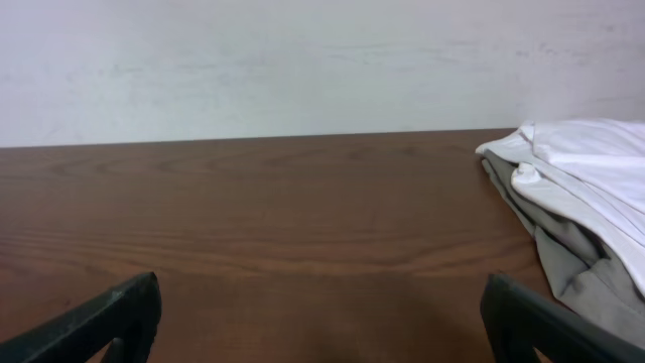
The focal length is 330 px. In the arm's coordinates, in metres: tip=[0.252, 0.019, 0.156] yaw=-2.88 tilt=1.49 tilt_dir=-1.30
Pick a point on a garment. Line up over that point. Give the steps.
Garment: pixel (590, 280)
Where the gripper would land: below the image
Gap right in the image ≈ 0.200 m
Gap up in the image ≈ 0.121 m
Image right, in the arm's axes = (cos(yaw), sin(yaw)) = (cos(-2.88), sin(-2.88)) = (-0.966, -0.259)
Image up, in the arm's axes = (-sin(yaw), cos(yaw)) = (0.259, -0.966)
Move = gap right × image right + gap up × image up = 0.200 × (-0.966, -0.259) + 0.121 × (0.259, -0.966) = (-0.162, -0.169) m
Goal = tip + move = (0.252, 0.019) + (-0.162, -0.169) = (0.090, -0.150) m
Distance to move = √((-0.162)² + (-0.169)²) = 0.234 m
Lined up before moving (within 0.02 m)? 0.234 ≥ 0.02, so no
